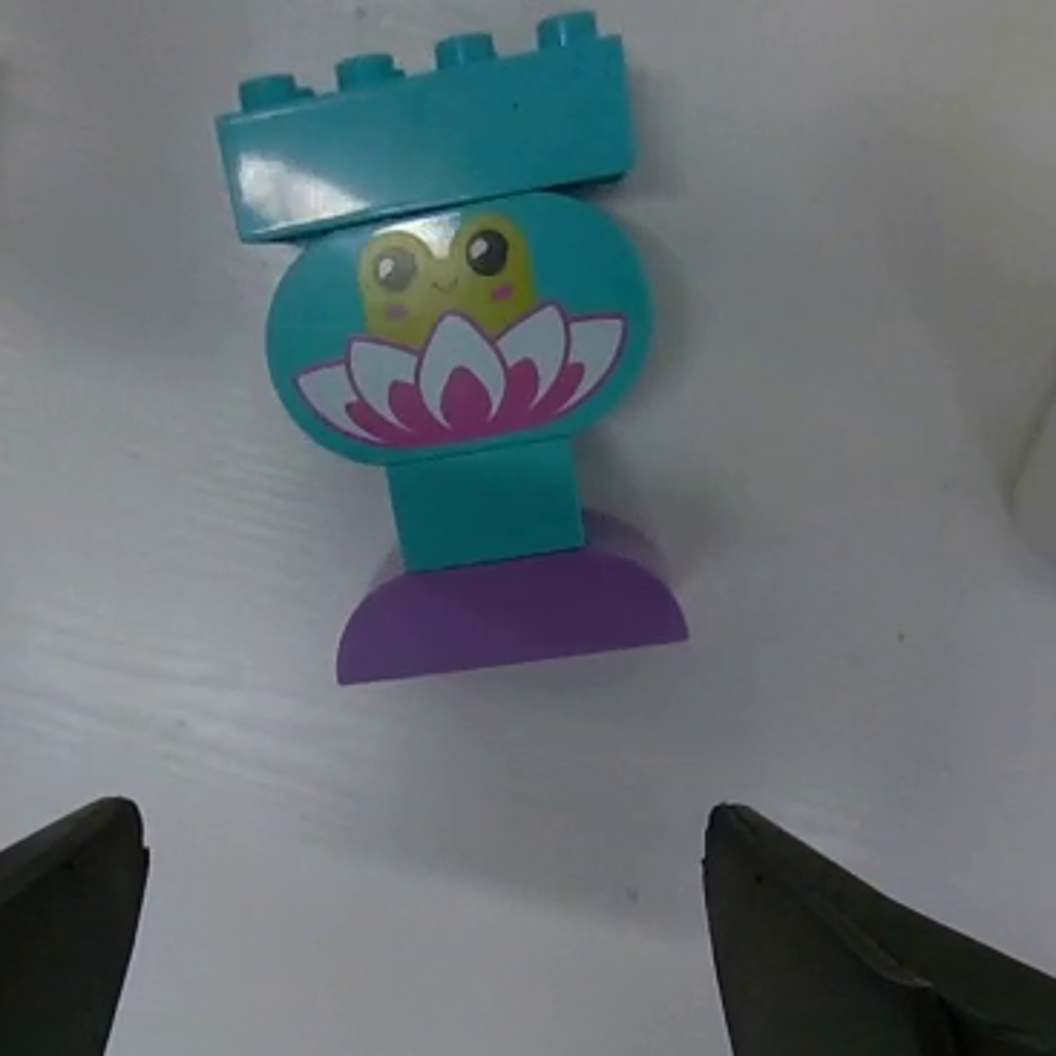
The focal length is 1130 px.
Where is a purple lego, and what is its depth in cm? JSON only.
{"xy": [599, 597], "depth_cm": 19.6}
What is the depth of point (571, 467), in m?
0.19
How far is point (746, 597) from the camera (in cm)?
22.5
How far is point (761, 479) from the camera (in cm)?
21.7
